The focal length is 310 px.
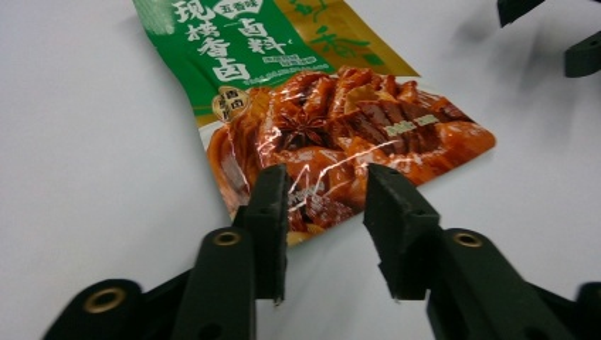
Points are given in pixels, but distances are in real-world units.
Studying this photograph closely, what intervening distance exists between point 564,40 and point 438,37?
12.0cm

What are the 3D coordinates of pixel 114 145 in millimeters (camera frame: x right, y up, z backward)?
(-107, 14, -177)

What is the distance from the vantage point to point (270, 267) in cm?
7.7

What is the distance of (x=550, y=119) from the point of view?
8.38 inches

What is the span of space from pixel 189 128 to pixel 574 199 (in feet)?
0.758

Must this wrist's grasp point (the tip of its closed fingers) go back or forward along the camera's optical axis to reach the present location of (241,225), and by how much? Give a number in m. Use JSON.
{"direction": "back", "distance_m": 0.030}

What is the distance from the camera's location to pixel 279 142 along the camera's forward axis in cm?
16.8

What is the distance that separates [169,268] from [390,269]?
0.341 feet

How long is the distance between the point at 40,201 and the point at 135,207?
4.8 centimetres

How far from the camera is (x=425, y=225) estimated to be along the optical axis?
0.242ft

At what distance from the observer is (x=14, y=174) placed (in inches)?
6.41

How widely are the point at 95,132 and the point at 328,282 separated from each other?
6.25 inches

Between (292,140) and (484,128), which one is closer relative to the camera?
(292,140)

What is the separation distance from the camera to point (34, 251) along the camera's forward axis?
5.56 inches

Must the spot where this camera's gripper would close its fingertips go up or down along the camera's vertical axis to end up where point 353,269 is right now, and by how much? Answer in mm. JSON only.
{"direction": "down", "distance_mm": 41}

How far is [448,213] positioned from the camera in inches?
6.52

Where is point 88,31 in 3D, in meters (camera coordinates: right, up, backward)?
(-0.163, 0.107, -0.235)

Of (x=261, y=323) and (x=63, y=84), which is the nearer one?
(x=261, y=323)

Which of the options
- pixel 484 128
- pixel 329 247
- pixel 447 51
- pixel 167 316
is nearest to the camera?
pixel 167 316

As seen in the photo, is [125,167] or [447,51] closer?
[125,167]

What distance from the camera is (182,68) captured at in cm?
19.8

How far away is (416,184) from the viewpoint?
0.169m

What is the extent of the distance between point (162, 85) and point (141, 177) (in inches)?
2.89

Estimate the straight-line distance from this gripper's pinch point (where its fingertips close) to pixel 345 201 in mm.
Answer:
49

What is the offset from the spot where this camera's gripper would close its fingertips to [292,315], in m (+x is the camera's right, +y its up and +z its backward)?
(-0.013, -0.057, -0.020)

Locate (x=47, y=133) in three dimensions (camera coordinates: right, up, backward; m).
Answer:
(-0.148, 0.021, -0.179)

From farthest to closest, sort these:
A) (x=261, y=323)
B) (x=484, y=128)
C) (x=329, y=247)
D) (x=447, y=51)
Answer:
(x=447, y=51)
(x=484, y=128)
(x=329, y=247)
(x=261, y=323)
